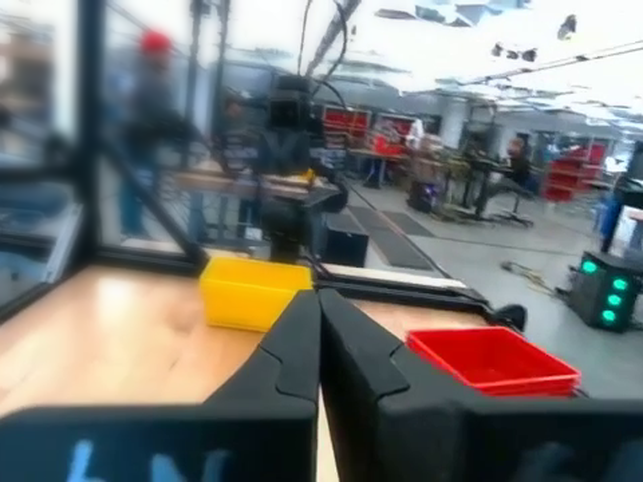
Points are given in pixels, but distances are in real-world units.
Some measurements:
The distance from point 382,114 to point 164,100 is 3.12 m.
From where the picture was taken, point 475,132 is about 5.18 m away.
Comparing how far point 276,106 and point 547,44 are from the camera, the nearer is point 276,106.
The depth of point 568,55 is 4.78 m.
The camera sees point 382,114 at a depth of 5.16 m.
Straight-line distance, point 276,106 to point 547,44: 5.19 m.
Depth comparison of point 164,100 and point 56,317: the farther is point 164,100.
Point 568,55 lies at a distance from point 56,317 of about 5.55 m.
